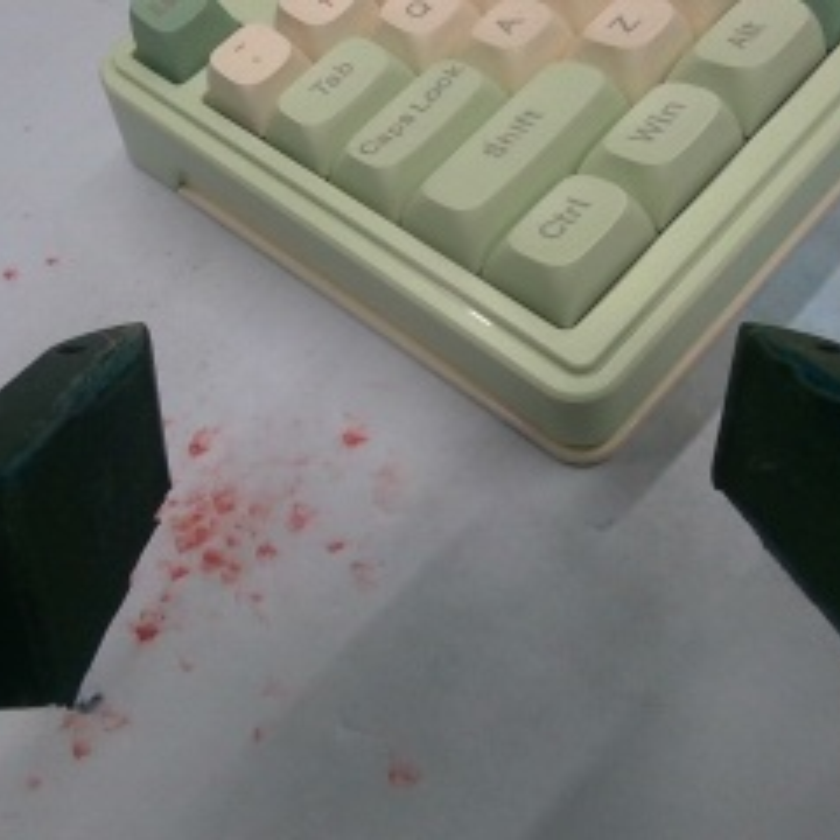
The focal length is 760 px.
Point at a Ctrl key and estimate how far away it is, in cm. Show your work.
Location: (558, 260)
Opposite edges: (522, 300), (621, 191)
Size in pixels = √((621 - 522)² + (300 - 191)²) = 147 px
Physical size ≈ 2.2 cm
Distance = focal length × physical size / size in pixels = 760 × 2.2 / 147 = 11.4 cm
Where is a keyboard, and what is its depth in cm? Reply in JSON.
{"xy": [540, 173], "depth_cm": 12.4}
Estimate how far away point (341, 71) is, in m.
0.142
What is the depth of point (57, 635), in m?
0.075
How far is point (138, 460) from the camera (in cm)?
9.4
